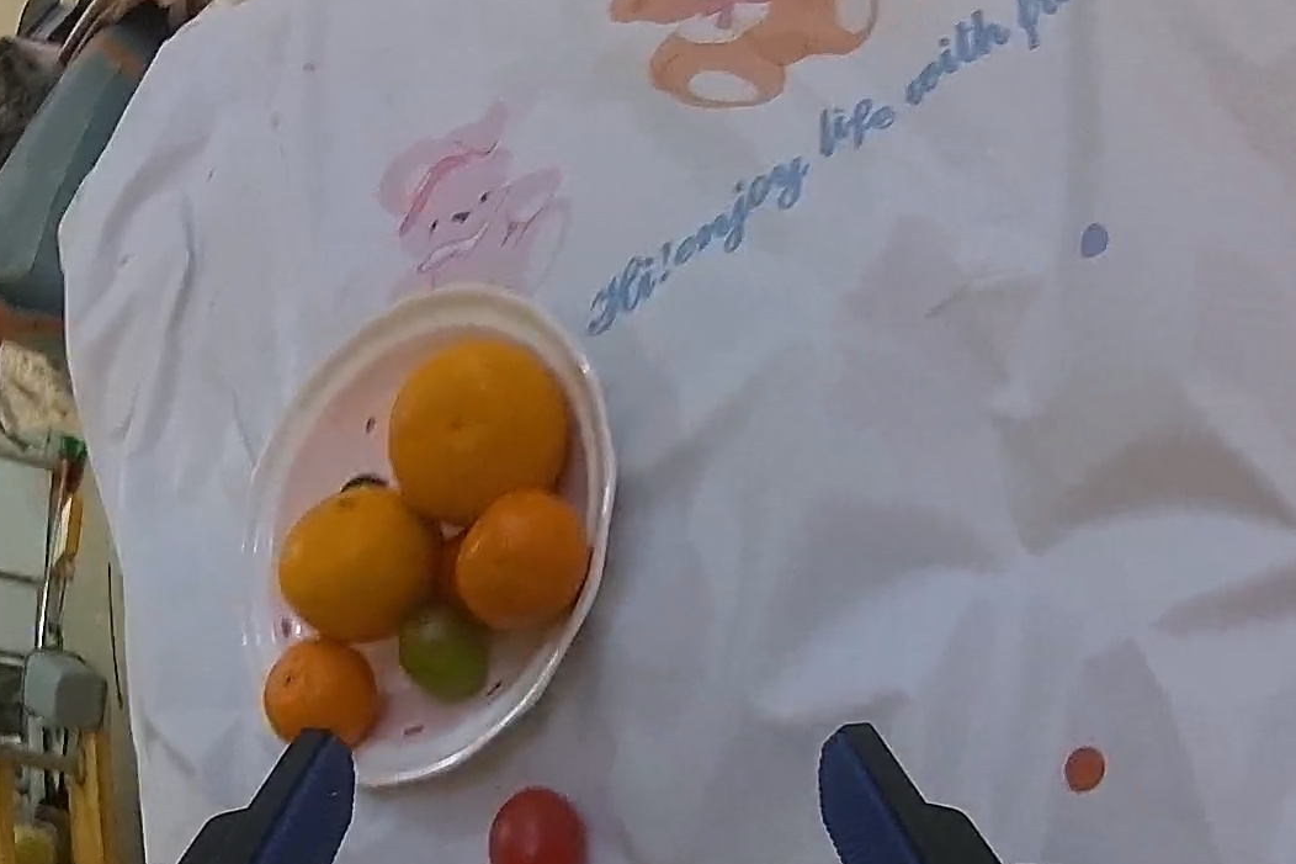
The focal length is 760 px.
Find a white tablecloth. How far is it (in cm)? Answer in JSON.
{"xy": [1046, 582], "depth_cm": 16.1}
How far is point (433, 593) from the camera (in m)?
0.267
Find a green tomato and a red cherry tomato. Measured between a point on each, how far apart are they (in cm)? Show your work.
Green tomato: pixel (442, 651), depth ≈ 25.7 cm
Red cherry tomato: pixel (538, 846), depth ≈ 21.7 cm
Difference in the image plane ≈ 6.5 cm
Depth difference = 25.7 - 21.7 = 4.0 cm
Straight-line distance = sqrt(difference in the image plane^2 + depth difference^2) = sqrt(6.5^2 + 4.0^2) = 7.6 cm
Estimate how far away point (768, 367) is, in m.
0.219
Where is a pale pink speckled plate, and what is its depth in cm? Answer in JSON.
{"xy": [585, 471], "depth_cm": 25.1}
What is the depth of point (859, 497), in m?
0.192
